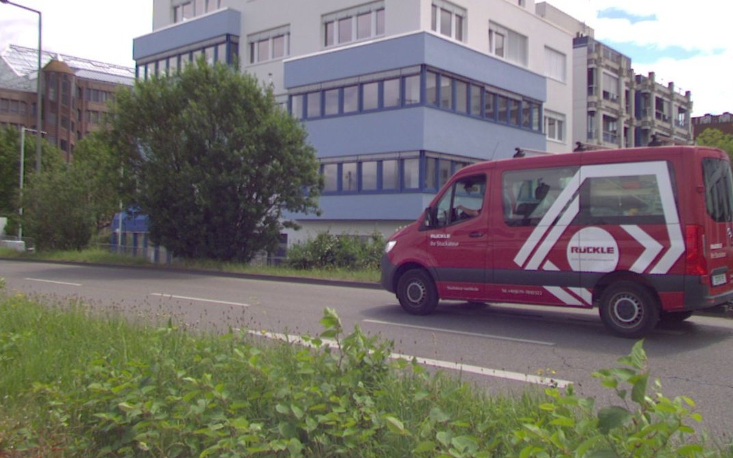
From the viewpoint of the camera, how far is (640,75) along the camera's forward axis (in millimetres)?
65914

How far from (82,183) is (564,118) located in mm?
28157

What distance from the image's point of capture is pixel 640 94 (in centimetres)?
6599

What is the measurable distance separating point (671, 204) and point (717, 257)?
1025mm

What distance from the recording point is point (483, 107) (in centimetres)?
3293

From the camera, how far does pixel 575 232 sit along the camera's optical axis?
28.5 feet

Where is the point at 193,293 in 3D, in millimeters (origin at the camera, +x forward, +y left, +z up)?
(14074, 3559, -1279)

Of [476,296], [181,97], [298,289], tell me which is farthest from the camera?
[181,97]

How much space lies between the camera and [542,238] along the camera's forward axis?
9021mm

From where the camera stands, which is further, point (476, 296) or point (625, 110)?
point (625, 110)

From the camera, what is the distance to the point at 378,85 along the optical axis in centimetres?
3093

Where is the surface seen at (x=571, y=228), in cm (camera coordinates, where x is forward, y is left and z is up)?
(875, -264, 1)

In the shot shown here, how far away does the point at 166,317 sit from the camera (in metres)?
10.5

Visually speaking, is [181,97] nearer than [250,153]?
No

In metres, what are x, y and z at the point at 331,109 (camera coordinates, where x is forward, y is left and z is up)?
(37.39, 1.97, 6.43)

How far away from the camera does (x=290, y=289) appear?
14766mm

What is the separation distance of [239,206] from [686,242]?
13.5 metres

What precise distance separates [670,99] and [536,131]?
135 ft

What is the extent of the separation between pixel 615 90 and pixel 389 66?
36.4 m

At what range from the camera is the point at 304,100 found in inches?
1341

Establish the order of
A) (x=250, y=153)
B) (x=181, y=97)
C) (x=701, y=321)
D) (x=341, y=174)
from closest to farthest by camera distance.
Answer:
1. (x=701, y=321)
2. (x=250, y=153)
3. (x=181, y=97)
4. (x=341, y=174)

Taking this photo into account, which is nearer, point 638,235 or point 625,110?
point 638,235

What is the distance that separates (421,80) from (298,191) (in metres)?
11.9
